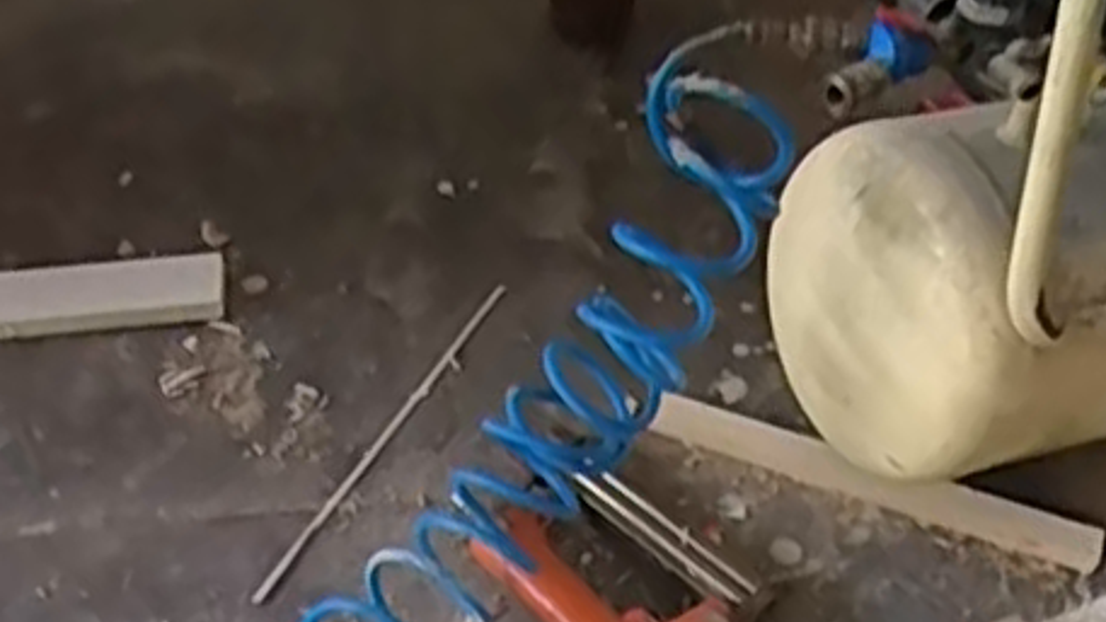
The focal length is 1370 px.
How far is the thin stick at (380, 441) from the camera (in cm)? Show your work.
Edges: (507, 286), (254, 605)
Actual size ≈ 30.7 cm
Apparent size = √((507 - 254)² + (605 - 286)²) = 407 px
Depth = focal length × actual size / apparent size = 1370 × 30.7 / 407 = 103.3 cm
